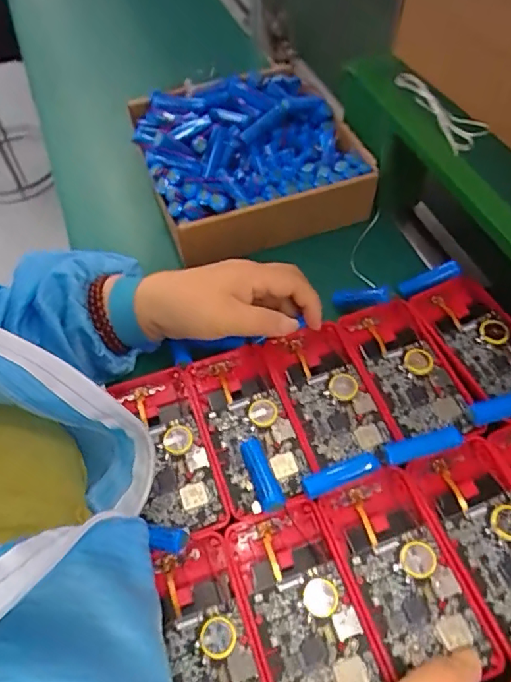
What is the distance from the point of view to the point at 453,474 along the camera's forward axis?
1.138 ft

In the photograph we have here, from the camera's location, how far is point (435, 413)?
37.1 centimetres

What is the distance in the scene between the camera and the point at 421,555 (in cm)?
31.5

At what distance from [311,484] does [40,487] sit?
161 mm

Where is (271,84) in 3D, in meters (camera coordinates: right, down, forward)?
(0.016, -0.258, 0.529)

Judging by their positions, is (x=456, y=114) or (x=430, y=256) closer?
(x=456, y=114)

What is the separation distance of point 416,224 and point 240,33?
0.446 metres

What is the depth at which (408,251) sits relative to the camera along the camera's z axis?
48.0 centimetres

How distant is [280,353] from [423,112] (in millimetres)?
227

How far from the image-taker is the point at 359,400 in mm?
375

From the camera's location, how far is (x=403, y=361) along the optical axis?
0.393 meters

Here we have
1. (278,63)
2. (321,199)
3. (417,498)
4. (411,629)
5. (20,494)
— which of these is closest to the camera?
(20,494)

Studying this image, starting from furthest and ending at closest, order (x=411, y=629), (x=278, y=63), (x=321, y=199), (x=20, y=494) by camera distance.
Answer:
(x=278, y=63), (x=321, y=199), (x=411, y=629), (x=20, y=494)

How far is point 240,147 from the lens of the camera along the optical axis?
19.57 inches

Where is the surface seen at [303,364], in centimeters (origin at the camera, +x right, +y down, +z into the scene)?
(3.6, 1.8, 39.5)

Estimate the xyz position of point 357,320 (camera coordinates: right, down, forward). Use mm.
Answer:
(81, -16, 418)

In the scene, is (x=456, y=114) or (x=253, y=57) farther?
(x=253, y=57)

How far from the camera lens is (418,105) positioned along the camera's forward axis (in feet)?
1.411

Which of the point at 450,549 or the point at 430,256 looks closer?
the point at 450,549

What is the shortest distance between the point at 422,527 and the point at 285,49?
0.603m

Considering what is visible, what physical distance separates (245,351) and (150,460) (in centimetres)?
12.0

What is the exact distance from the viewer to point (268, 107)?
1.647 feet

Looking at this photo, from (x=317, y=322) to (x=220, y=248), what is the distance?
11.5cm
